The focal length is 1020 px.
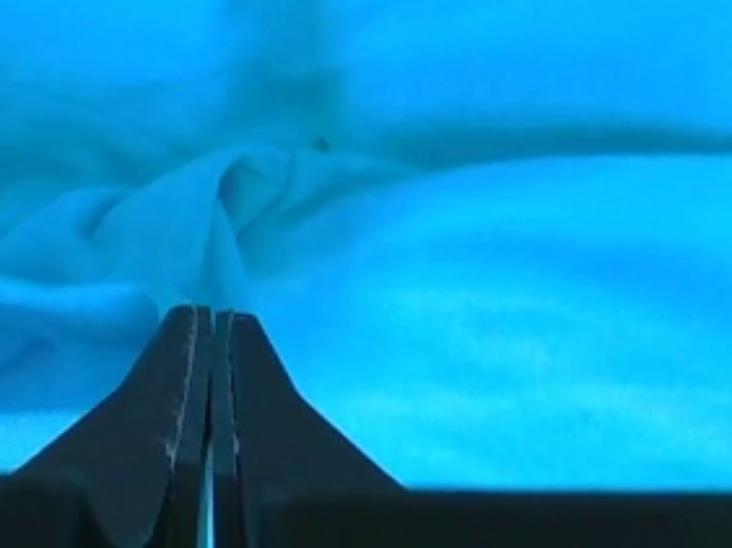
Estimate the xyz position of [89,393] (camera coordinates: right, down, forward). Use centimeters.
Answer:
(-4.7, 2.0, 17.0)

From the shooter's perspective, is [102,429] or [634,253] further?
[634,253]

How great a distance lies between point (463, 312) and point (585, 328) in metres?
0.022

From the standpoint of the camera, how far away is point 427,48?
185 millimetres

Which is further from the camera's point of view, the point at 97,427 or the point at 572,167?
the point at 572,167

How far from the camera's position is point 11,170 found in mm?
199

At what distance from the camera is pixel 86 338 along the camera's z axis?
0.555 ft

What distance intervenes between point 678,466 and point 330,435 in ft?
0.416

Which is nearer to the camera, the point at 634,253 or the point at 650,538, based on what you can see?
the point at 650,538

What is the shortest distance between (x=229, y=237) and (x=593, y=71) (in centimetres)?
7.1

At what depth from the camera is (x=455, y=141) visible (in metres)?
0.192

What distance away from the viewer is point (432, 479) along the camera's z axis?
215 mm

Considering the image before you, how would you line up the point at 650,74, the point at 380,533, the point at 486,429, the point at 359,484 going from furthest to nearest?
the point at 486,429
the point at 650,74
the point at 359,484
the point at 380,533

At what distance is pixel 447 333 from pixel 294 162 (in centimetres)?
4.3

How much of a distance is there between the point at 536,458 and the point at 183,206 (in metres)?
0.088

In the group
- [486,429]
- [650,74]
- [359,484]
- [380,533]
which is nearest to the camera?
[380,533]

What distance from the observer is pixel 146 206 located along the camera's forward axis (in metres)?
0.180

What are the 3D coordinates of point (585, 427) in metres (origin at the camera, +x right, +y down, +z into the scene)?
(0.041, 0.029, 0.204)

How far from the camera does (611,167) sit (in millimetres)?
186

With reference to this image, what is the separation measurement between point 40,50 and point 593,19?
103 millimetres

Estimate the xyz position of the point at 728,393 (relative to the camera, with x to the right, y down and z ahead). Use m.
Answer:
(0.066, 0.022, 0.199)

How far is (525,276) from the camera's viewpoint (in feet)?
0.625

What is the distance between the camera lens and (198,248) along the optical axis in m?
0.169
